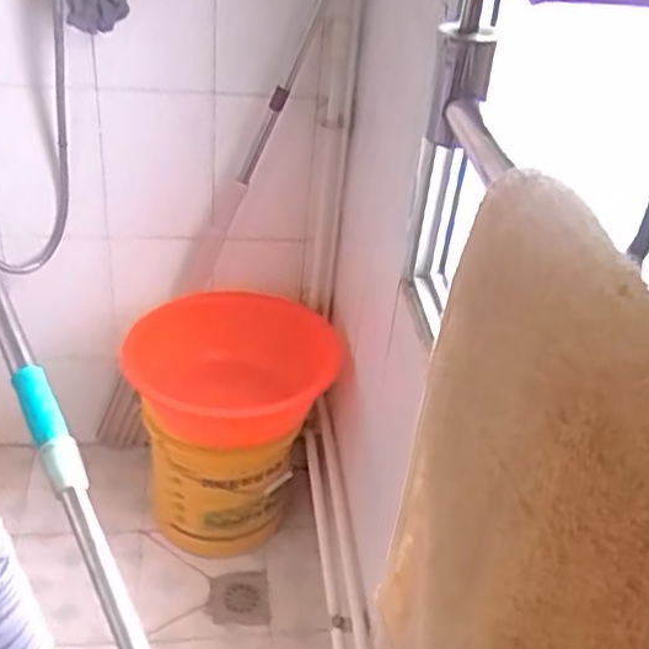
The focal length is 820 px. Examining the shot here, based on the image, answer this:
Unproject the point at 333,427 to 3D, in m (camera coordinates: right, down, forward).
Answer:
(0.017, 0.196, 1.571)

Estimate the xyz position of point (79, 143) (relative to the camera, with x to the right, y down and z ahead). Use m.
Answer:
(-0.409, -0.302, 1.356)

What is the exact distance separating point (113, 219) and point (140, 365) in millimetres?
278

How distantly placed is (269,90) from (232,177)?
0.561 feet

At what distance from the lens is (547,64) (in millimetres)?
431

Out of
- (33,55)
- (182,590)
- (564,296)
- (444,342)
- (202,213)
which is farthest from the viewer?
(182,590)

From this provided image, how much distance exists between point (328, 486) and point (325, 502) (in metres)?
0.032

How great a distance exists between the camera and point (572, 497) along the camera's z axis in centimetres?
19.6

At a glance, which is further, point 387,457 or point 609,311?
point 387,457

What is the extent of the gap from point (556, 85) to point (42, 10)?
97.2 cm

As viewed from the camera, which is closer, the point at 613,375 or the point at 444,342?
the point at 613,375

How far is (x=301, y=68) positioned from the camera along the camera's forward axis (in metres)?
1.279

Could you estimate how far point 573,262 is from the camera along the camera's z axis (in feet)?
0.698

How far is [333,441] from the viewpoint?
1.563 meters

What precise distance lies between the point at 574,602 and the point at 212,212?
1.276m

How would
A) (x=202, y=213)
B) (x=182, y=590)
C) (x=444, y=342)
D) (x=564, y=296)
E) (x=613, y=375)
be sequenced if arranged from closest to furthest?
(x=613, y=375) < (x=564, y=296) < (x=444, y=342) < (x=202, y=213) < (x=182, y=590)

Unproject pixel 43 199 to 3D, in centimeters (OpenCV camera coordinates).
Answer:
(-48.7, -21.6, 141.0)

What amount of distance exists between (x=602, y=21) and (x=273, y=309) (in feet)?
3.763

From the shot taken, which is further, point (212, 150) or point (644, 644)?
point (212, 150)

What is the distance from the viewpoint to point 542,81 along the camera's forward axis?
18.03 inches

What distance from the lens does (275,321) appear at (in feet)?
4.831

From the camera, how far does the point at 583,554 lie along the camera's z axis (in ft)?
0.627

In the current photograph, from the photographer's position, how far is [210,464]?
1.403 meters
